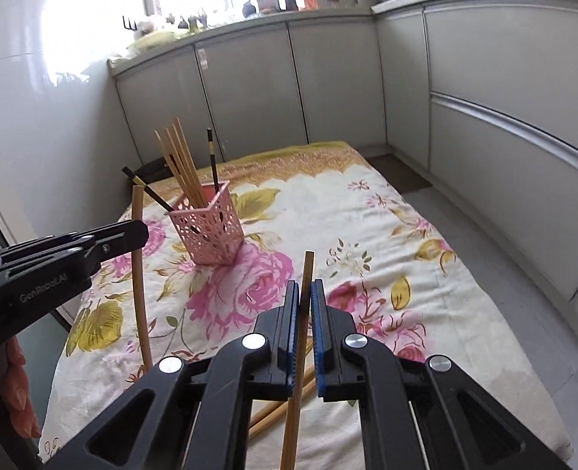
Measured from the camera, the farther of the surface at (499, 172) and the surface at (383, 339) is the surface at (499, 172).
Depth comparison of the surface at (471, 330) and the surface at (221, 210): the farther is the surface at (221, 210).
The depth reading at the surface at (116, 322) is 0.322m.
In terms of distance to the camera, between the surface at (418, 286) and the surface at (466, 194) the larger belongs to the surface at (466, 194).
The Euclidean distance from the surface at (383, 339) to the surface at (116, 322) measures 0.358m.
